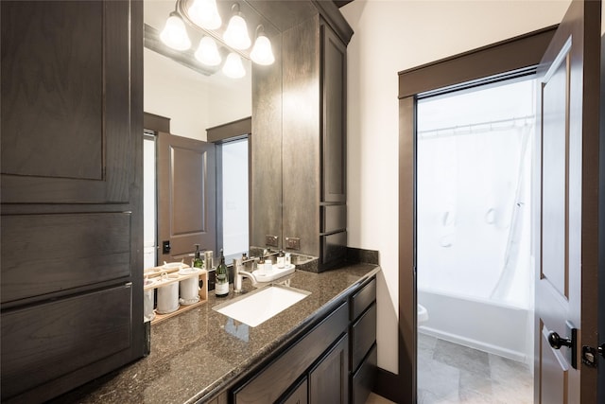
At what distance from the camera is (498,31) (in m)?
1.39

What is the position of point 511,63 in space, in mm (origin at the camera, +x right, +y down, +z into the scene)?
(1116, -735, 1337)

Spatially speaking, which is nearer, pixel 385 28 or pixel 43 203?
pixel 43 203

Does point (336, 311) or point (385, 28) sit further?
point (385, 28)

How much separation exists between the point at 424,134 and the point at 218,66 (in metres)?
2.34

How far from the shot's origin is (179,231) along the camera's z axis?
1204 mm

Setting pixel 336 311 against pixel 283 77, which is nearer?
pixel 336 311

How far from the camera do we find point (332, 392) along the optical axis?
123cm

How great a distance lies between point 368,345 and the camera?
1.66 metres

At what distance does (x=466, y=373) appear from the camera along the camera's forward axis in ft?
6.47

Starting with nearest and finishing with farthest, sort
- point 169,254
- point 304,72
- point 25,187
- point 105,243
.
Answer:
point 25,187 → point 105,243 → point 169,254 → point 304,72

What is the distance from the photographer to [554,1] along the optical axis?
1262 mm

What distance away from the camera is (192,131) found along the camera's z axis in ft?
4.08

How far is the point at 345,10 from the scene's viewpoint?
1929 millimetres

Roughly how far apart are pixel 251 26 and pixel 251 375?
75.0 inches

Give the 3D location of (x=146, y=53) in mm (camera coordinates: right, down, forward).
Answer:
(-675, -641, 1083)

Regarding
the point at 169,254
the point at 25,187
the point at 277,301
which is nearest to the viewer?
the point at 25,187

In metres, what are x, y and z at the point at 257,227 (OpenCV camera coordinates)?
(-0.30, 0.17, 1.67)

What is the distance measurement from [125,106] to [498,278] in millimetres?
3052

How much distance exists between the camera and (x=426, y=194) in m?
2.83

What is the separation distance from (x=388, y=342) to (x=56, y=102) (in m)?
2.07

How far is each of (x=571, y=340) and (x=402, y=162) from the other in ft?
3.72

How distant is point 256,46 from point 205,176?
2.88 ft
